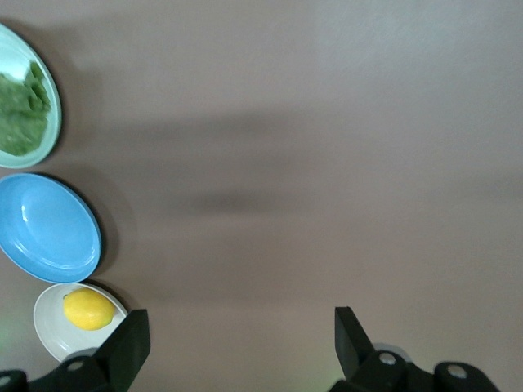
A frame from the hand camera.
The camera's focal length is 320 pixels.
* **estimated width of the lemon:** 0.061 m
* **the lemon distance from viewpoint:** 0.511 m
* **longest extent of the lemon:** 0.089 m
